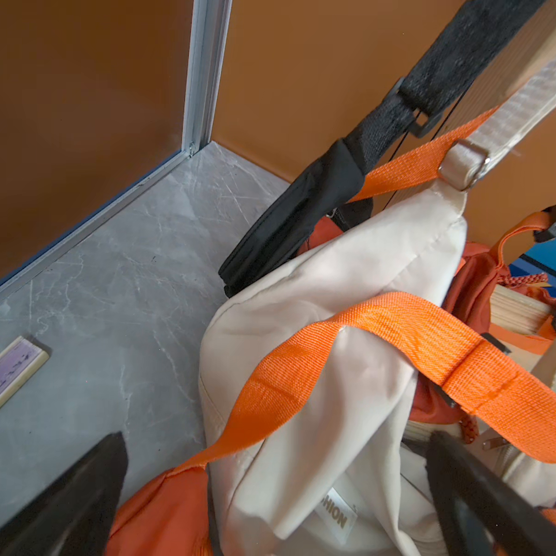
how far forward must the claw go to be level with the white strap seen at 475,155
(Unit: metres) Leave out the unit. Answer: 0.119
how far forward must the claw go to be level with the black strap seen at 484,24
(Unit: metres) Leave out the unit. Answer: 0.104
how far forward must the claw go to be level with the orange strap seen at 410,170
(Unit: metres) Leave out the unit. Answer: 0.163
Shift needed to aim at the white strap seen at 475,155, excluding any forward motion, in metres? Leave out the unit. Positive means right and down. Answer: 0.109, -0.065
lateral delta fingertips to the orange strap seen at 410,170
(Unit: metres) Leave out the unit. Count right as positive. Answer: 0.092
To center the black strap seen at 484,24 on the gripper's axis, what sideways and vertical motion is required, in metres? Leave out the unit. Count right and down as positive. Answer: 0.090, -0.117
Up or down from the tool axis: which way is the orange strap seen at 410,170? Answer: up
